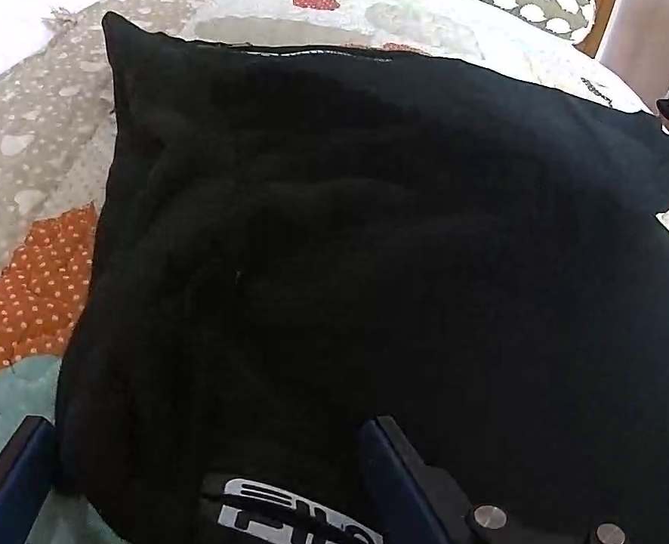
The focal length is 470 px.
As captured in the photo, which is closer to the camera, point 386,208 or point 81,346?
point 81,346

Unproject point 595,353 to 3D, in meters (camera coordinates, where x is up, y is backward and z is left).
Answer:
(-0.029, -0.163, -0.107)

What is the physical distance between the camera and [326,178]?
0.577 ft

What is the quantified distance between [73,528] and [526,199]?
0.700ft

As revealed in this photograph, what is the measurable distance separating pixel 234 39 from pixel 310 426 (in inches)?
11.56

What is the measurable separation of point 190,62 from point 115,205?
96 mm

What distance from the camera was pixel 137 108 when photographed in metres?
0.18

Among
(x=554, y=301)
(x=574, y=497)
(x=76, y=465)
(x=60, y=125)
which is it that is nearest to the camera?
(x=76, y=465)

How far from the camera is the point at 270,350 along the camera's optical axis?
0.13 metres

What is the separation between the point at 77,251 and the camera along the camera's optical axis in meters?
0.15

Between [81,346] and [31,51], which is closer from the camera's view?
[81,346]

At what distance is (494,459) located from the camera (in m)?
0.13

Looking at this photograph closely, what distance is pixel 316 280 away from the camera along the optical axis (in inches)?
5.77

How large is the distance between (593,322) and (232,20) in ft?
1.10

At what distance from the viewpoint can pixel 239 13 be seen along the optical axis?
0.35 metres

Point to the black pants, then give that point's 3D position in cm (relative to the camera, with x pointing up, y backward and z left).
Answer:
(383,270), at (0.0, -15.5, -1.6)

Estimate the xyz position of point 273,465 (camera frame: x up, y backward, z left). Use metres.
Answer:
(-0.048, -0.108, 0.013)

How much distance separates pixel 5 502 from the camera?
6.4cm
